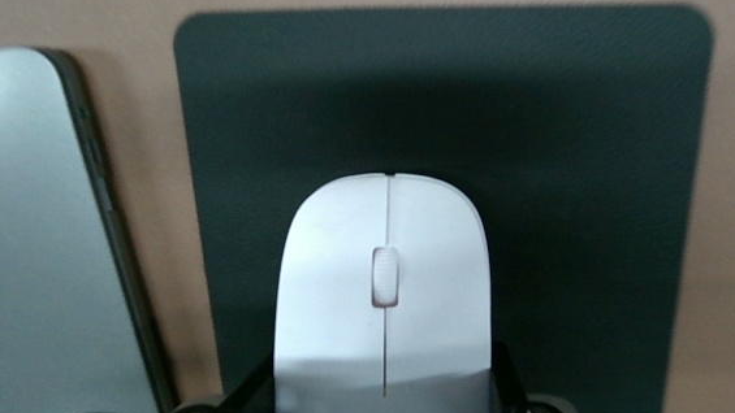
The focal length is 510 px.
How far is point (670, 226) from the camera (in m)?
0.16
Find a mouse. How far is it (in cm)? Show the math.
Location: (383, 316)
Edge pixels: (275, 327), (489, 327)
Size in pixels = 489 − 275 = 214 px
Actual size ≈ 5.8 cm
Depth = focal length × actual size ÷ size in pixels = 510 × 5.8 ÷ 214 = 13.8 cm
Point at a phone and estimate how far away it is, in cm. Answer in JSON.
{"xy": [82, 351], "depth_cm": 17.6}
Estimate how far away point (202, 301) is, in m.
0.18
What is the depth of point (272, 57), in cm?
15.6
